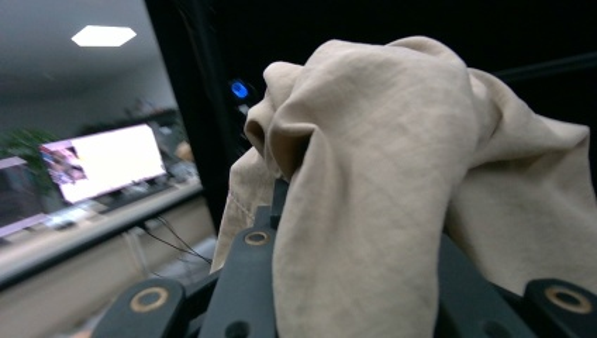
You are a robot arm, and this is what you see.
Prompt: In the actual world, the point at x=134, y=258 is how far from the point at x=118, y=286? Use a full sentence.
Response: The point at x=134, y=258 and the point at x=118, y=286 sit about 0.15 m from each other.

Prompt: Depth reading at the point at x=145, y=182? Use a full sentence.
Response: The camera is separated from the point at x=145, y=182 by 2.00 m.

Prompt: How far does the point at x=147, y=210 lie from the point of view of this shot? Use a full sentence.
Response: The distance from the camera to the point at x=147, y=210 is 1.65 m.

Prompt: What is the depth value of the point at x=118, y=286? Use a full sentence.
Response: The scene depth at the point at x=118, y=286 is 1.59 m.

